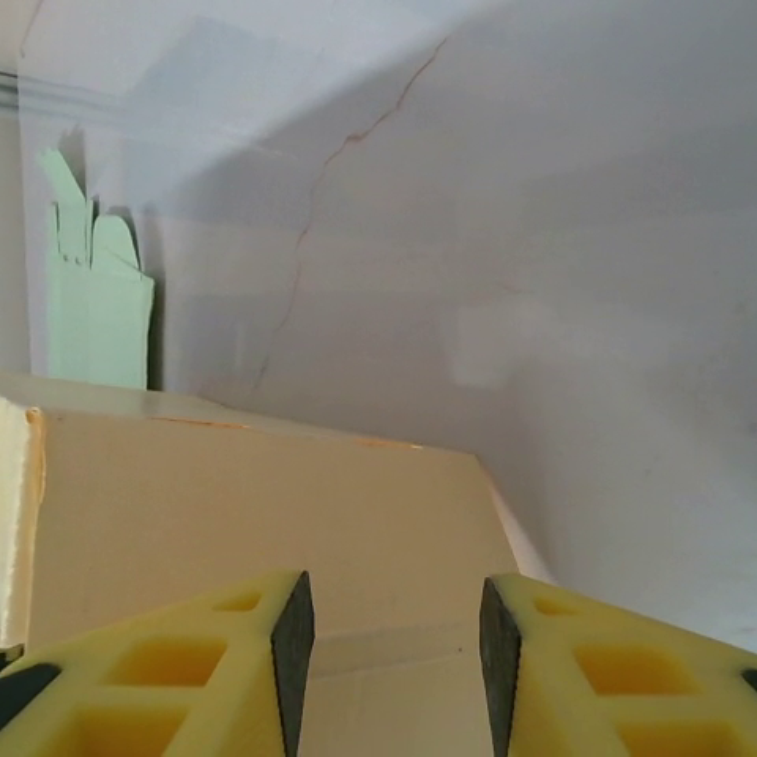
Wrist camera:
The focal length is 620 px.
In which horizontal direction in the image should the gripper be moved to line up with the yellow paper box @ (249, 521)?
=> left
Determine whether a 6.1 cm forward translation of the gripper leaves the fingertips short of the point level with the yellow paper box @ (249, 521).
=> no
